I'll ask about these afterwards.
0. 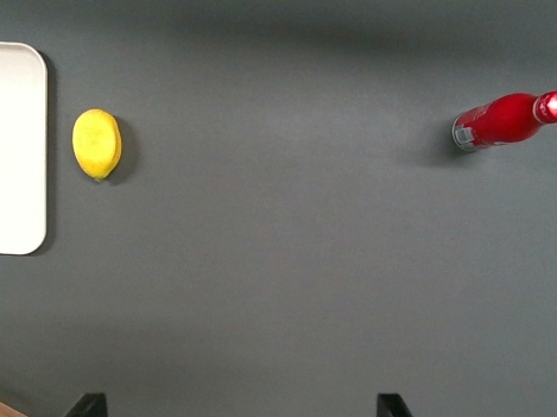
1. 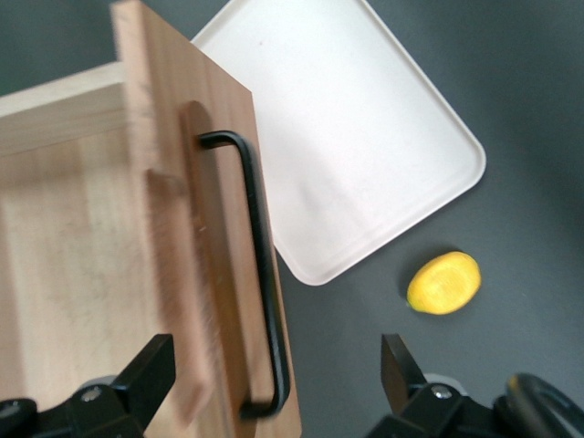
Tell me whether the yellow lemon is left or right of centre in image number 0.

left

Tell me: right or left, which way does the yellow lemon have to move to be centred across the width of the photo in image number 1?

left

